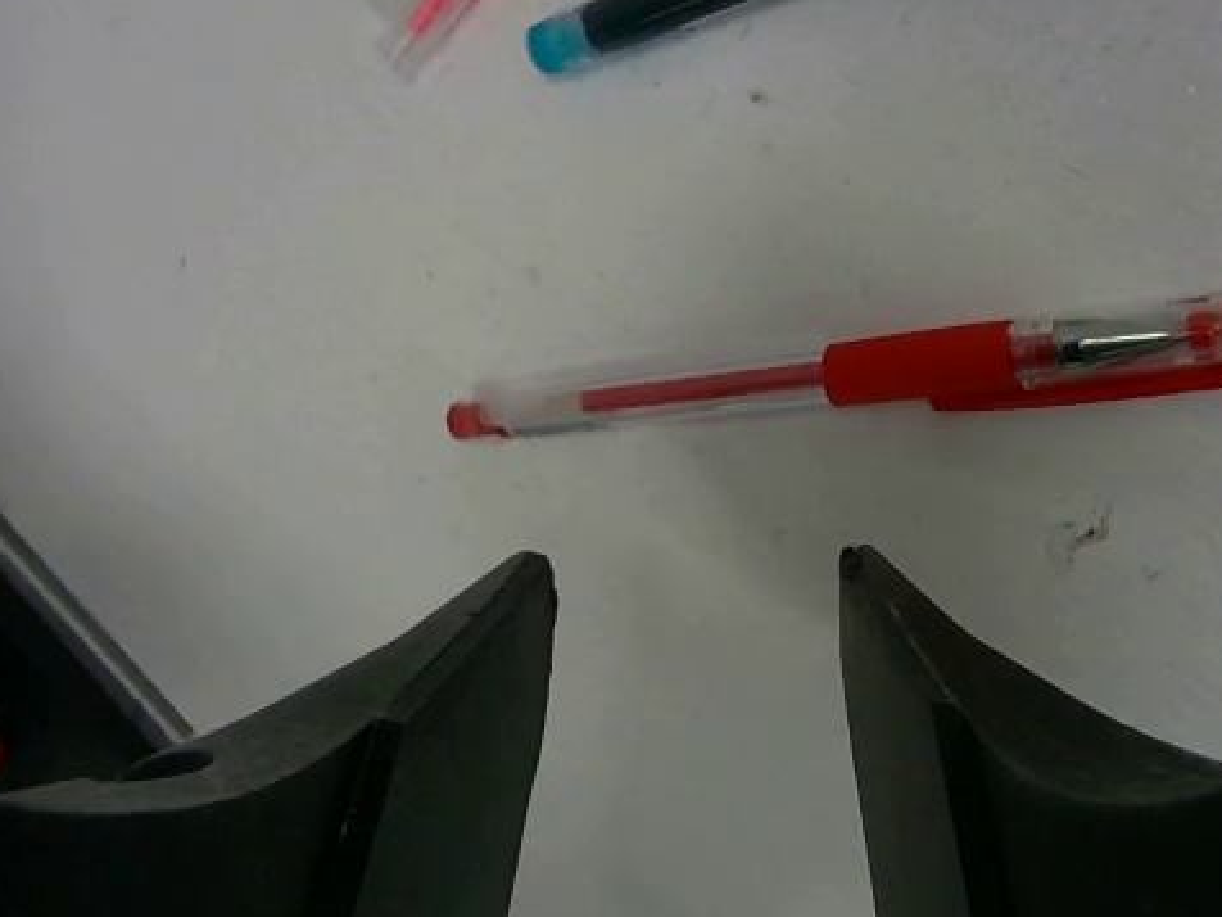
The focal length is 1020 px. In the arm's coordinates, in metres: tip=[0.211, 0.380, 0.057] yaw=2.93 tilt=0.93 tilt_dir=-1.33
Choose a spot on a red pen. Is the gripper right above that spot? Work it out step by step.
Red pen: at (1207, 342)
Going straight down, the gripper lands at: (792, 537)
Error right in the image ≈ 0.066 m
Error up in the image ≈ 0.032 m
Image right, in the arm's axes = (cos(yaw), sin(yaw)) = (cos(2.93), sin(2.93)) = (-0.978, 0.210)
Image up, in the arm's axes = (-sin(yaw), cos(yaw)) = (-0.210, -0.978)
Move = error right × image right + error up × image up = 0.066 × (-0.978, 0.210) + 0.032 × (-0.210, -0.978) = (-0.071, -0.017) m
Target = tip + move = (0.211, 0.380) + (-0.071, -0.017) = (0.140, 0.363) m
Distance to move = √((-0.071)² + (-0.017)²) = 0.073 m
Lined up (within 0.02 m)? 0.073 ≥ 0.02, so no
